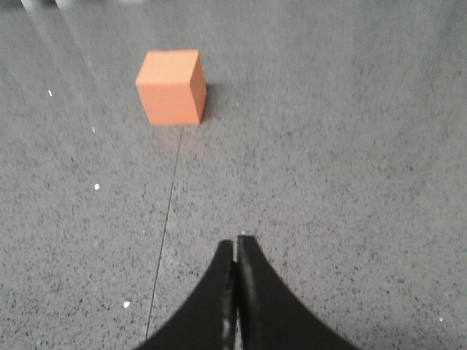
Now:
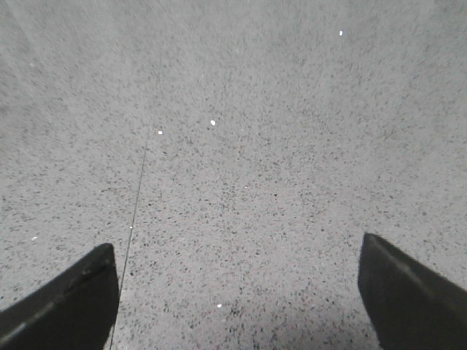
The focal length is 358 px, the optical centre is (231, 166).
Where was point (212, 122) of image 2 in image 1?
[238, 107]
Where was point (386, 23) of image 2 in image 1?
[387, 27]
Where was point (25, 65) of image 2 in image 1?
[85, 66]
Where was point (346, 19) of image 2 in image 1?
[352, 24]
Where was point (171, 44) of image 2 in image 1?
[203, 47]
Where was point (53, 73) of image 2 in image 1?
[108, 71]
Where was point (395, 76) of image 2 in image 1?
[393, 68]
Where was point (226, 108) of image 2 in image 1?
[249, 95]
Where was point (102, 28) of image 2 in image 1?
[146, 36]
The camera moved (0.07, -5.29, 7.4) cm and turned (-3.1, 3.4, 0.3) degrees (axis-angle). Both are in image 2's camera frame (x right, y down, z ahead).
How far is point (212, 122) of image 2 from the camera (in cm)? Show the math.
Match in image 1: (238, 107)
Lens distortion: small
Without the rotation = (238, 107) rotated by (3.1, -3.4, -0.3) degrees = (216, 87)
Shift in y = 87 - 122 = -35 px
Pixels from centre = 87 - 166 = -79 px
Depth = (focal length * move down - pixels from centre * move ahead) / shift = (358 * (-5.29) - (-79) * 7.4) / (-35) = (-1893.82 - (-584.6)) / (-35) = -1309.22 / (-35) = 37.4 cm
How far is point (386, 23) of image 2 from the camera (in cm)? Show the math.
Match in image 1: (387, 27)
Lens distortion: small
Without the rotation = (387, 27) rotated by (3.1, -3.4, -0.3) degrees = (365, 7)
Shift in x = 365 - 386 = -21 px
Pixels from centre = 365 - 231 = 134 px
Depth = (focal length * move right - pixels from centre * move ahead) / shift = (358 * 0.07 - 134 * 7.4) / (-21) = (25.06 - 991.6) / (-21) = -966.54 / (-21) = 46.0 cm
